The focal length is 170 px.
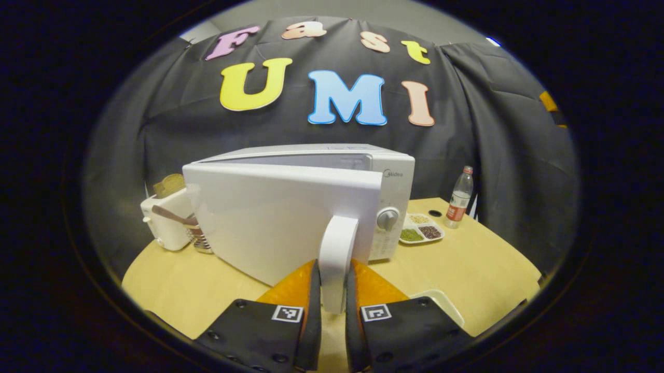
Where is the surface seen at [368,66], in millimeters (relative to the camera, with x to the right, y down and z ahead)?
(188, -732, 619)

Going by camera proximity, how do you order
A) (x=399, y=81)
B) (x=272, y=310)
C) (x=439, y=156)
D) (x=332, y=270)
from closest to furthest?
(x=272, y=310)
(x=332, y=270)
(x=399, y=81)
(x=439, y=156)

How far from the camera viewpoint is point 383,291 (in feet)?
0.285

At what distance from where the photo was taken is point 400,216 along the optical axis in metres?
0.306

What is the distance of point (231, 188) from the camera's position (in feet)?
0.563

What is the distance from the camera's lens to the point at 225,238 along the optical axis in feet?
0.748

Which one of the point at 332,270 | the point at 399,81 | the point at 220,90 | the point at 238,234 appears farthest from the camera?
the point at 399,81

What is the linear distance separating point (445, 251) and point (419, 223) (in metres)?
0.170

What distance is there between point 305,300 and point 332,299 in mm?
77

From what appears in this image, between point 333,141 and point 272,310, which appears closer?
point 272,310

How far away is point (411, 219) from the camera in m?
0.545

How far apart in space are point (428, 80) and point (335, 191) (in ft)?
3.599

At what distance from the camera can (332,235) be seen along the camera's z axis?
122mm

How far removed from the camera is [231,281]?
0.270 m

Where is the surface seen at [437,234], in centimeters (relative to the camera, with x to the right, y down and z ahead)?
(33.3, 16.4, 43.3)

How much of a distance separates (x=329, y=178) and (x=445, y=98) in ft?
3.606

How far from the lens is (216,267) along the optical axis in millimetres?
302

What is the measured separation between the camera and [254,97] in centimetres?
56.9

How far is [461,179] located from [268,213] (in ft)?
1.848

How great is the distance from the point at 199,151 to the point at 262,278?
26.41 inches

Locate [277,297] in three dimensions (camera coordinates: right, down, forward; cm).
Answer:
(-3.5, 7.8, 8.1)

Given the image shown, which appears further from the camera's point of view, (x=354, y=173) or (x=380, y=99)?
(x=380, y=99)

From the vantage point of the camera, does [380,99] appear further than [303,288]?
Yes
